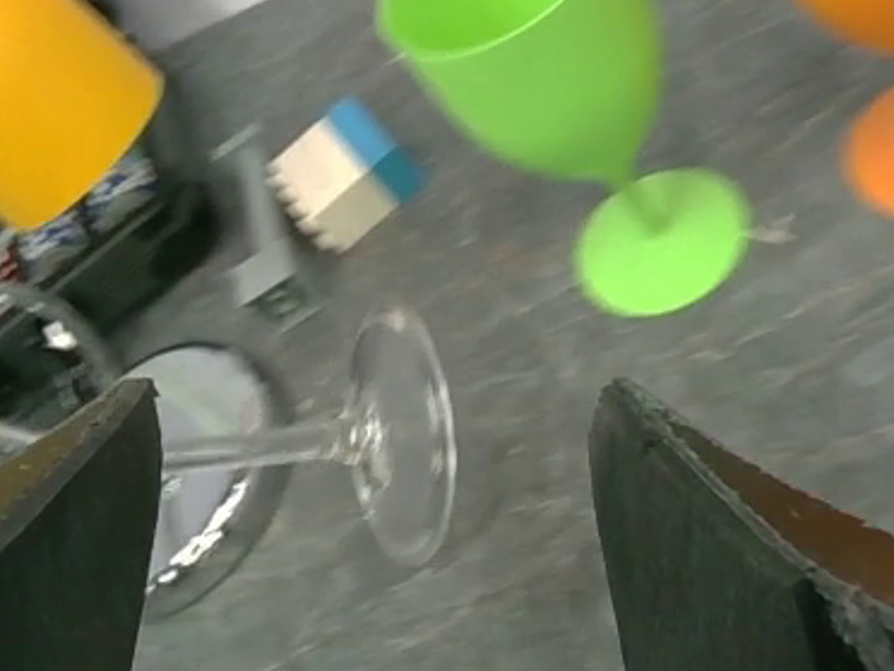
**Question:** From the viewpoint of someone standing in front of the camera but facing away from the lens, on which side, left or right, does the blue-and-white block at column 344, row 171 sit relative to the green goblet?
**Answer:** Left.

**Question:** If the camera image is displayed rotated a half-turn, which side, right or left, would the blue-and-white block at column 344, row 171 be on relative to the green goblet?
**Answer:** Right.

